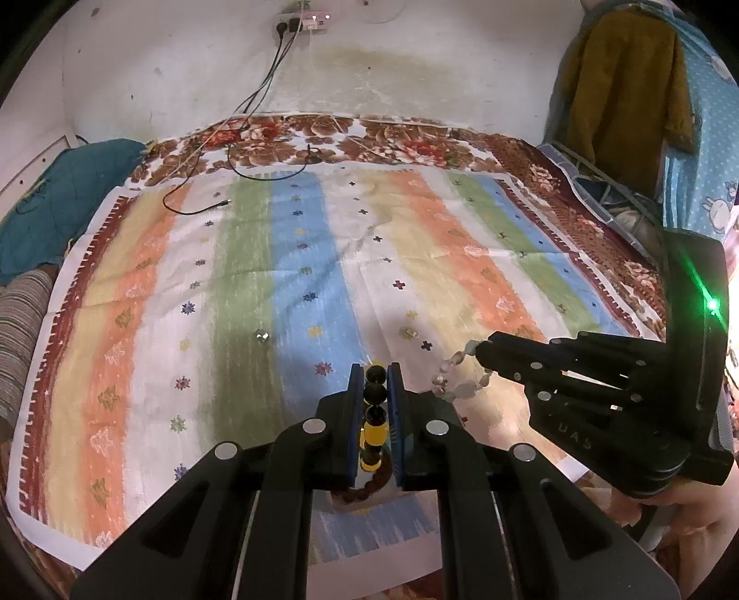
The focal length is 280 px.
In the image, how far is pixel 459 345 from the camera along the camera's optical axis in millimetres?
391

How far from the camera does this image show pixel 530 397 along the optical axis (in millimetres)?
119

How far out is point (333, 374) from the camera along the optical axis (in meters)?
0.339

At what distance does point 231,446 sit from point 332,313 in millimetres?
336

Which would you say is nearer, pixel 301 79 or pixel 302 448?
pixel 302 448

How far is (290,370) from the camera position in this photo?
1.086ft

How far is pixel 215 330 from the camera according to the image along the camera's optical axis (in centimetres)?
34.2

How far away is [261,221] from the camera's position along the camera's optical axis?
51.4 cm

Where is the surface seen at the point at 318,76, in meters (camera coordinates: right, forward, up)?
(-0.190, 0.722, 0.775)

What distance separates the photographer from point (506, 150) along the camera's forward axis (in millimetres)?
953

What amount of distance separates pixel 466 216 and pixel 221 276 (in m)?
0.562

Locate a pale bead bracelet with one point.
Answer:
[457,374]

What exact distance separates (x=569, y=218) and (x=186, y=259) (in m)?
1.131

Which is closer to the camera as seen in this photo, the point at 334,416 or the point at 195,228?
the point at 334,416

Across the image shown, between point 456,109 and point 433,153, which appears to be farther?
point 456,109

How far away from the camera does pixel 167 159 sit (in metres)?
0.626

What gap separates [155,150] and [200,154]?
0.212 meters

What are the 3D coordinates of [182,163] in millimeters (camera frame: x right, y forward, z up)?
(-576, 628, 424)

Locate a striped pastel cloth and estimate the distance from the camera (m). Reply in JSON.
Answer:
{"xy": [287, 286], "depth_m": 0.418}
